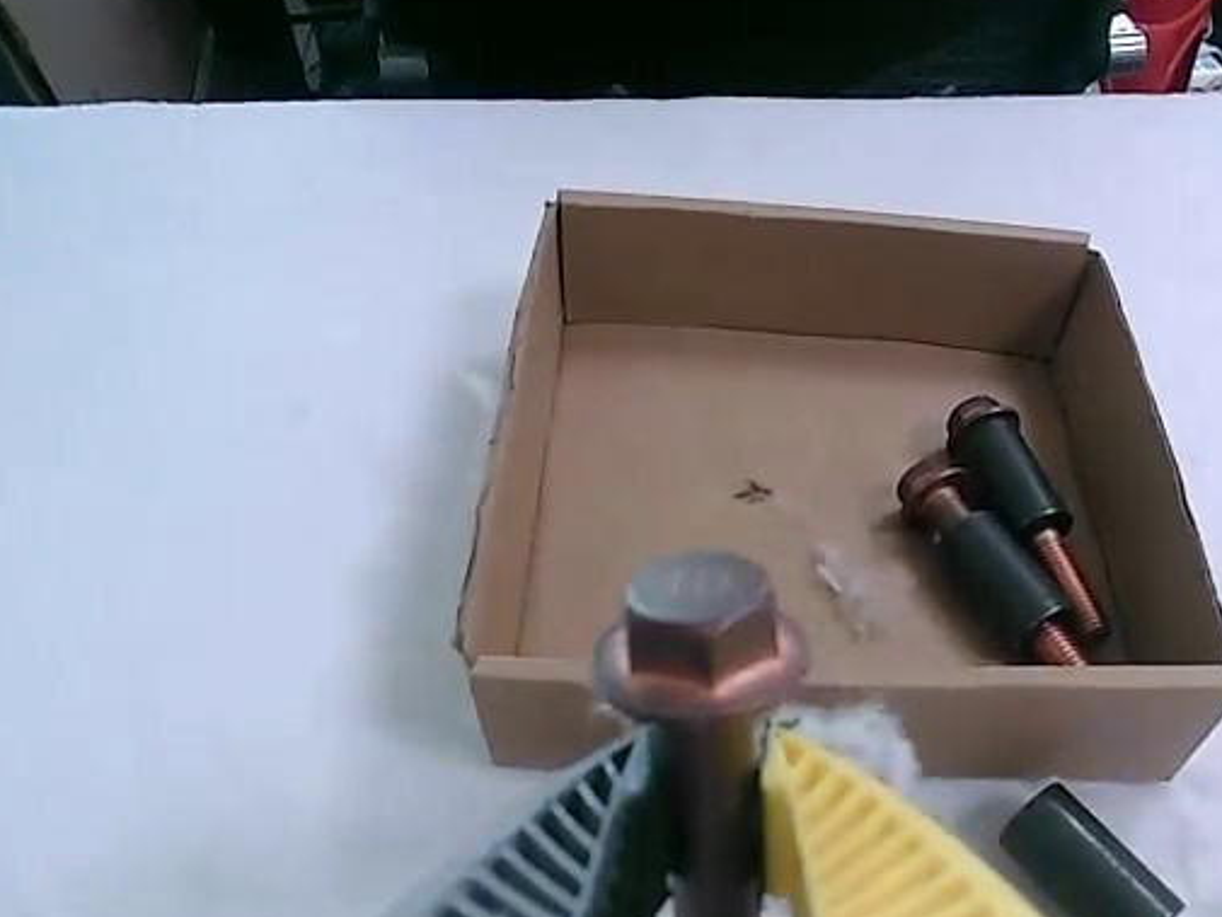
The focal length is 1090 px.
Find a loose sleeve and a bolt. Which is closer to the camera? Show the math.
Loose sleeve: at (1092, 864), depth: about 22.1 cm
Bolt: at (700, 639), depth: about 10.8 cm
Comparison: 10.8 < 22.1
Closer to the camera: bolt
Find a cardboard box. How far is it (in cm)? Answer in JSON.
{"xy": [821, 252], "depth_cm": 32.2}
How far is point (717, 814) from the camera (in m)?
0.120
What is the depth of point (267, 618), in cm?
26.6
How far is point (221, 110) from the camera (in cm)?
42.4
